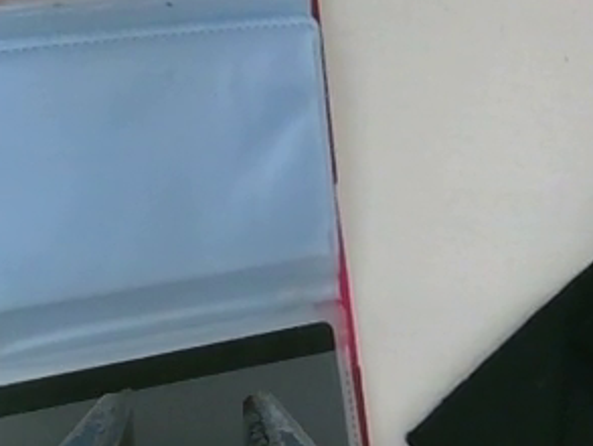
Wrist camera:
what is distance of the spot at (452, 412) to the camera
Give it in millimetres. Tell me briefly.
Answer: The depth is 222 mm.
What depth does the camera see the spot at (533, 270) at? Give it in millimetres. Tell me briefly.
Answer: 236 mm or so.
The spot at (81, 114) and the spot at (359, 416): which one is nearer to the camera? Tell me briefly.
Answer: The spot at (81, 114) is closer to the camera.
If you measured straight from the spot at (452, 412) to the spot at (81, 114) with a ruler, what would you get? Give it in millimetres. Tell me briefly.
Answer: Best guess: 116 mm.
